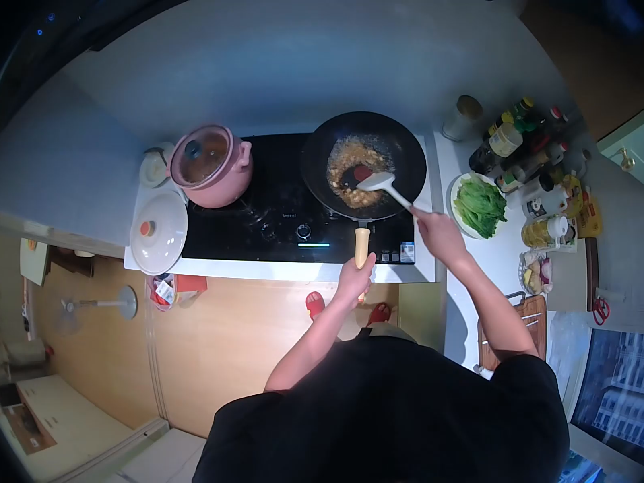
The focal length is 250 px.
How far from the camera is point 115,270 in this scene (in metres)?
1.429

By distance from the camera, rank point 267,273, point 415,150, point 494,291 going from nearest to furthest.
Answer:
point 494,291 < point 415,150 < point 267,273

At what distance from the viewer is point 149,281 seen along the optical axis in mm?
1170

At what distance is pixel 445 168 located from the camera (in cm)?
66.9

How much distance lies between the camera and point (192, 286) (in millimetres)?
1336

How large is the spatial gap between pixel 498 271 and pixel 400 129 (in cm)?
49.6

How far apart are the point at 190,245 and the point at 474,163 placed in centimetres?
94.9

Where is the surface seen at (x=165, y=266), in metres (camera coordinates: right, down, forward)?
(-0.567, 0.082, 0.767)

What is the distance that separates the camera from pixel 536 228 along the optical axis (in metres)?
0.567

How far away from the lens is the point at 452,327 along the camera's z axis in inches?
23.33

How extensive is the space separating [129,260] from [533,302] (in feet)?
4.653

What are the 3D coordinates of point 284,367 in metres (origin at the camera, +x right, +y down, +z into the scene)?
(-0.073, 0.238, 0.429)

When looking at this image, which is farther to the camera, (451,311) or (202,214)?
(202,214)

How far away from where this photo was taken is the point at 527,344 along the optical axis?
0.953ft

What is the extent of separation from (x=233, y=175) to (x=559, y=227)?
89.8cm

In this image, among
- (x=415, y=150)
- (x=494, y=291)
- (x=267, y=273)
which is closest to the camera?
(x=494, y=291)

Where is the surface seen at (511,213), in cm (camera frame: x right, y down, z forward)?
(58.2, -9.4, 60.5)

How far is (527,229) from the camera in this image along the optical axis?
60.4 centimetres

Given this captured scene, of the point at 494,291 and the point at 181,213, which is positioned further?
the point at 181,213

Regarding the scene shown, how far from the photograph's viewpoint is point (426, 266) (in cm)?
70.2

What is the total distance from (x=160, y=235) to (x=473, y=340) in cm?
108.4

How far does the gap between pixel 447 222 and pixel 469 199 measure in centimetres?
26.5
